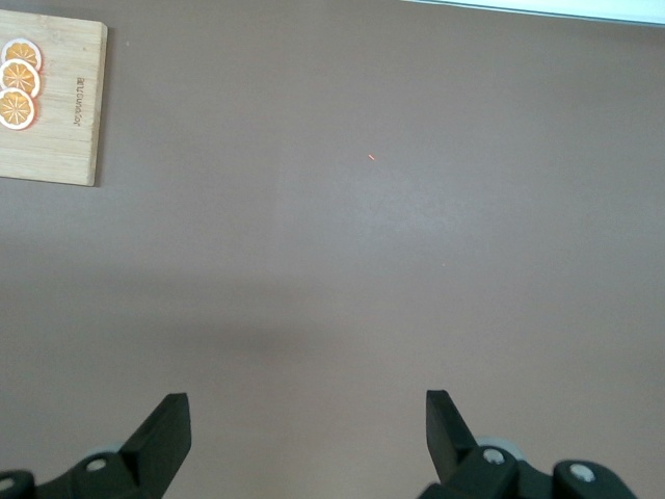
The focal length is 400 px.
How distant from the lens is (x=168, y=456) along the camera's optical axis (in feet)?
0.429

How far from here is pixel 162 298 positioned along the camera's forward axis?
0.602 metres

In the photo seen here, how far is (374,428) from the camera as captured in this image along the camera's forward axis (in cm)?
61.3

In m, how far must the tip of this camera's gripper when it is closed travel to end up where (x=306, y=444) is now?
0.509

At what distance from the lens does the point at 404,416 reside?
0.612m

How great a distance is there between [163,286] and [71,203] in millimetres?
184

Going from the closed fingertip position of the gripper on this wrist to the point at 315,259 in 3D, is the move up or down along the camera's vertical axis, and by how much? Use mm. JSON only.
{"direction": "up", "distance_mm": 48}

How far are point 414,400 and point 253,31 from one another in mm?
598

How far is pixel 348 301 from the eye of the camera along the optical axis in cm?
60.3

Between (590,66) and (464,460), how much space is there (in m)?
0.673

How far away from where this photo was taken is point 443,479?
8.8cm

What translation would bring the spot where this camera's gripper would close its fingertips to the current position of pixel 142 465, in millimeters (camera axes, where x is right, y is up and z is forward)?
(-45, -2, -49)

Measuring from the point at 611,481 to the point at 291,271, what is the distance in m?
0.524

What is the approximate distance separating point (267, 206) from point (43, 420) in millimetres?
476

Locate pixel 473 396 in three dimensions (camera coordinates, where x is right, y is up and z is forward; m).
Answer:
(0.211, -0.222, 0.610)

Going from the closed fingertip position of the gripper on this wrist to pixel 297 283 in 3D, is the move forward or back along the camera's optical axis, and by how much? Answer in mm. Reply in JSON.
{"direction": "forward", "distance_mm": 437}

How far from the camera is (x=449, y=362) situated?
1.993 feet

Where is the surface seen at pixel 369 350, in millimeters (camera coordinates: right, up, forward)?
(52, -150, 607)

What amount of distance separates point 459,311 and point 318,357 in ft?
0.733

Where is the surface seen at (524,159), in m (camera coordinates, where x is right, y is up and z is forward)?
(0.280, 0.136, 0.592)

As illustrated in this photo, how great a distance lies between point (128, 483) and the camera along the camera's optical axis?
0.098 metres

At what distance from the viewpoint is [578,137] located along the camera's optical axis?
0.591 metres
